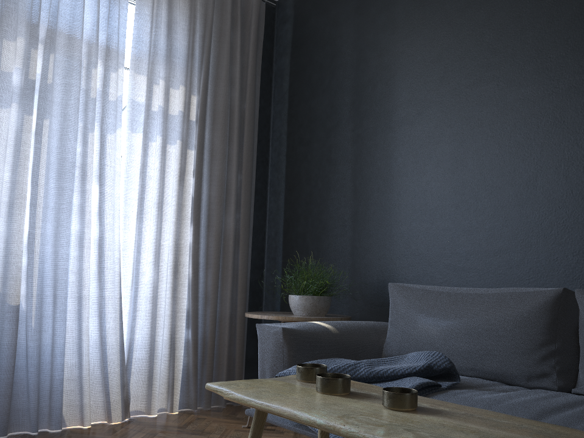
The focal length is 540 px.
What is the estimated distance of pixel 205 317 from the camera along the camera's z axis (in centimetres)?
339

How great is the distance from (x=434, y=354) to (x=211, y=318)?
1720 mm

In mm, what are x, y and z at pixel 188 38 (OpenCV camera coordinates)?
(-657, -1145, 3453)

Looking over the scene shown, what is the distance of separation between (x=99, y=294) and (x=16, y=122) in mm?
978

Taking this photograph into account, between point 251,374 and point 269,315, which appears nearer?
point 269,315

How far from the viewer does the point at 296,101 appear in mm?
3855

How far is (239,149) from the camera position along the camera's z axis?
141 inches

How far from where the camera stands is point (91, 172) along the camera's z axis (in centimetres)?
292

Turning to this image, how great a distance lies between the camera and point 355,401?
40.0 inches

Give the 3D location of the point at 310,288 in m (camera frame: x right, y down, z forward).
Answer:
(0.10, 0.36, 2.79)

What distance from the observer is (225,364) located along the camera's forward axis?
3.39 meters

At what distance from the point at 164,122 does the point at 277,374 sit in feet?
5.95

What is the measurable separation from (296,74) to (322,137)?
0.60m

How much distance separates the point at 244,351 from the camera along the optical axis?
356 centimetres

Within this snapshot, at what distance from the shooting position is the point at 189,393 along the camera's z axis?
129 inches

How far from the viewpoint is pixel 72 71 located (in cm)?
292

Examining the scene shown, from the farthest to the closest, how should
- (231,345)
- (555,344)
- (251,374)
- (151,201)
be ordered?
1. (251,374)
2. (231,345)
3. (151,201)
4. (555,344)

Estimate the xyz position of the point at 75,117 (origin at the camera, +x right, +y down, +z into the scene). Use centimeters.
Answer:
(-116, -54, 290)

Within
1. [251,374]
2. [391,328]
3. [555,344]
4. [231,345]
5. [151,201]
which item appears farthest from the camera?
[251,374]

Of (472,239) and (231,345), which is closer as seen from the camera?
(472,239)

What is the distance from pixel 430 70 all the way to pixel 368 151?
1.94 feet

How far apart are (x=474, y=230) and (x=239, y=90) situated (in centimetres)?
182

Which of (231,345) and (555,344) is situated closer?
(555,344)
